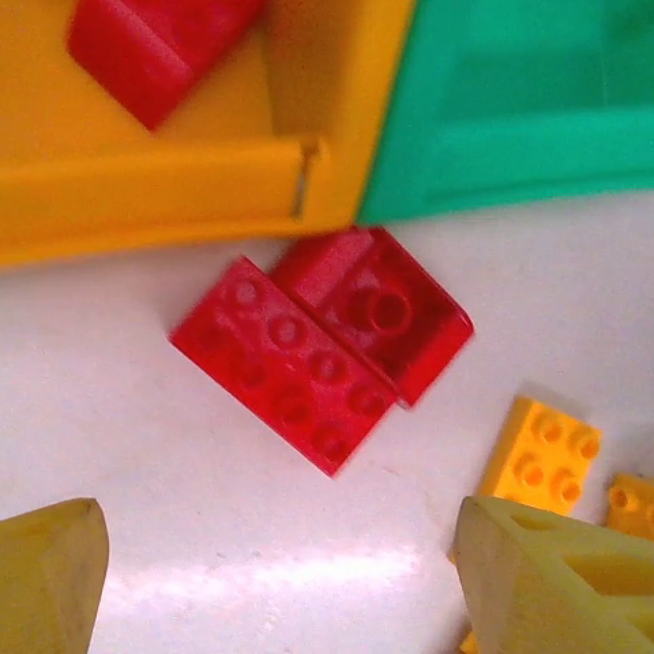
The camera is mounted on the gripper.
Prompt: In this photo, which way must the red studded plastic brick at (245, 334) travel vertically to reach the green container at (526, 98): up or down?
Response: Up.

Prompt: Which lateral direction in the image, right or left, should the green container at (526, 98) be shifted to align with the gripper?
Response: Left.

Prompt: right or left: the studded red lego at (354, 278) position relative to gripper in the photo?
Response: Right.

